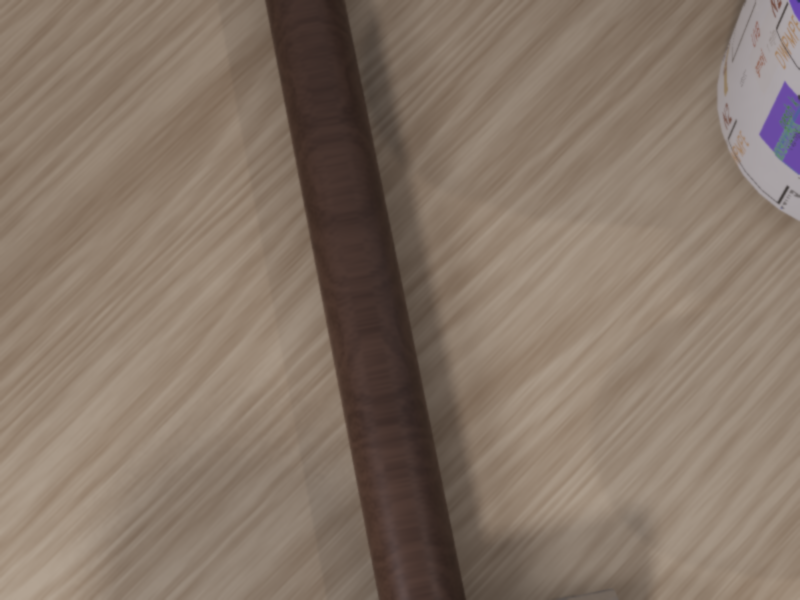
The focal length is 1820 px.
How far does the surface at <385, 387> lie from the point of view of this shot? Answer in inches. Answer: Around 21.1 inches.
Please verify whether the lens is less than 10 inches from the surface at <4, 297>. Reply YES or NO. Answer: NO.
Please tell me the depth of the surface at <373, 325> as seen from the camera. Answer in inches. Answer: Around 21.3 inches.
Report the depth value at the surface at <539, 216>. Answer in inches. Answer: Around 22.6 inches.
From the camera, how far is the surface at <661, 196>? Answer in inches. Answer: Around 22.6 inches.
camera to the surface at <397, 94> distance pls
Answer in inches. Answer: Around 23.1 inches.
